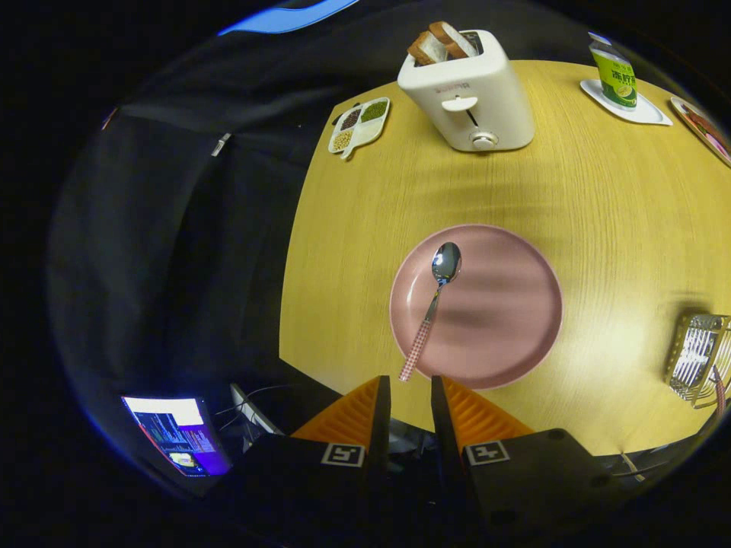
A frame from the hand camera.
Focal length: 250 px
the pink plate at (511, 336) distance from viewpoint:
0.233 metres
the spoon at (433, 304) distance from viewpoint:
0.300 metres
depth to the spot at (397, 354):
0.340 metres
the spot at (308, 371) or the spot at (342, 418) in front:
the spot at (342, 418)
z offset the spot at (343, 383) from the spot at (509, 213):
0.152 metres
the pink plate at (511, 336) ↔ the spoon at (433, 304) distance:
0.106 metres
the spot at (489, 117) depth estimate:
0.202 metres
